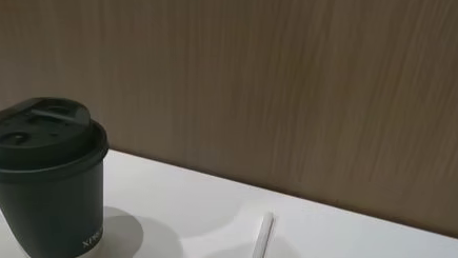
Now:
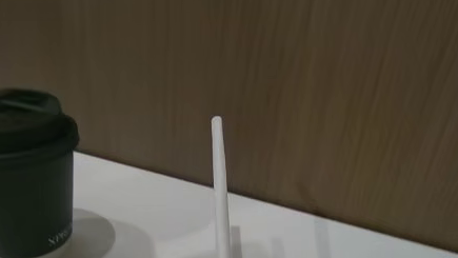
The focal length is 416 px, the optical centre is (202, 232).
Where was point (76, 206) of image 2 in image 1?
[104, 207]
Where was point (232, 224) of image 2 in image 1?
[255, 219]
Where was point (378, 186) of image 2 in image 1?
[399, 179]
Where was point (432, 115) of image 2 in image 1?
[455, 109]
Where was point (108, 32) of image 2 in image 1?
[128, 29]
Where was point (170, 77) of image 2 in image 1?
[190, 73]
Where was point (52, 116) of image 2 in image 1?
[82, 127]
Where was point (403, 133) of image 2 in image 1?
[425, 127]
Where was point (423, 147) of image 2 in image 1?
[446, 141]
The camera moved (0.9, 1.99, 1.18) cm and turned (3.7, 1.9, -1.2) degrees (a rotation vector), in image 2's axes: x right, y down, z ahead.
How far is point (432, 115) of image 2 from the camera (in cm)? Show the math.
Same point in image 1: (455, 109)
Lens distortion: small
Corrected for the turn = (455, 109) rotated by (-3.7, -1.9, 1.2) degrees = (435, 145)
Parallax in y = 145 - 115 = 30 px
Pixels from centre = 145 - 232 = -87 px
Depth = (focal length × move down - pixels from centre × move ahead) / parallax = (416 × 1.99 - (-87) × 1.18) / 30 = (827.84 - (-102.66)) / 30 = 930.5 / 30 = 31.0 cm
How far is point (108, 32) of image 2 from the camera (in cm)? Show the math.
Same point in image 1: (128, 29)
Lens distortion: small
Corrected for the turn = (128, 29) rotated by (-3.7, -1.9, 1.2) degrees = (120, 59)
Parallax in y = 59 - 32 = 27 px
Pixels from centre = 59 - 232 = -173 px
Depth = (focal length × move down - pixels from centre × move ahead) / parallax = (416 × 1.99 - (-173) × 1.18) / 27 = (827.84 - (-204.14)) / 27 = 1031.98 / 27 = 38.2 cm
